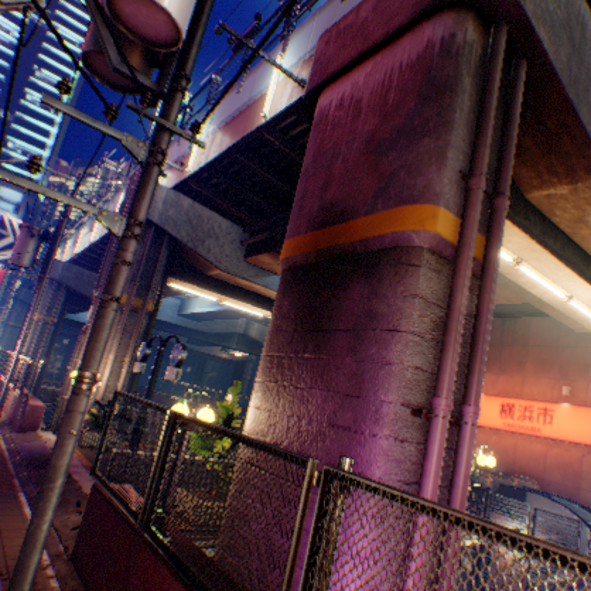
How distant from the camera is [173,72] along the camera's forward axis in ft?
18.7

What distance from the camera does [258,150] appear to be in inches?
557

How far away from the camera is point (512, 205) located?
7.73 meters

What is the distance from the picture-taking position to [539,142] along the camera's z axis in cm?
687

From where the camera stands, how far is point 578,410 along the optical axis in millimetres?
18039

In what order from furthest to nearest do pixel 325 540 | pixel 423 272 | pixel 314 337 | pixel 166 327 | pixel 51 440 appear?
pixel 166 327, pixel 51 440, pixel 314 337, pixel 423 272, pixel 325 540

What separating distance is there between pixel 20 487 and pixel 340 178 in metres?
8.32

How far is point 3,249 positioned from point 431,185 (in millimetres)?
49235

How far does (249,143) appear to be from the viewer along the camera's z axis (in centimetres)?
1393

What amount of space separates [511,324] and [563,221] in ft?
50.3

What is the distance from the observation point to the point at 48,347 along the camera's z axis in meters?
35.3

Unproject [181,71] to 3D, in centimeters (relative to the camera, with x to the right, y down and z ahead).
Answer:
(-135, -274, 590)

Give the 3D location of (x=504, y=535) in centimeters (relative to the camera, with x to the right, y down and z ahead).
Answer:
(84, 97, 170)

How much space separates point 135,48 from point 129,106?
1018 mm

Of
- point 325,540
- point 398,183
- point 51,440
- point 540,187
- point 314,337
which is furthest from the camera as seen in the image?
point 51,440

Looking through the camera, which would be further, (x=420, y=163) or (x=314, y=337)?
(x=314, y=337)

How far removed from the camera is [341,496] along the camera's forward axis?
2.74m

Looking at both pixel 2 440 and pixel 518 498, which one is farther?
pixel 518 498

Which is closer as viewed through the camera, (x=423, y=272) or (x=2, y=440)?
(x=423, y=272)

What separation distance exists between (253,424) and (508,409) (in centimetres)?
1812

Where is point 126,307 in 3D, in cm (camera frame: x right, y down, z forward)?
(-582, 47, 1663)

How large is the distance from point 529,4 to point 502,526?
634 cm

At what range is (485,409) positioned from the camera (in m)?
21.6
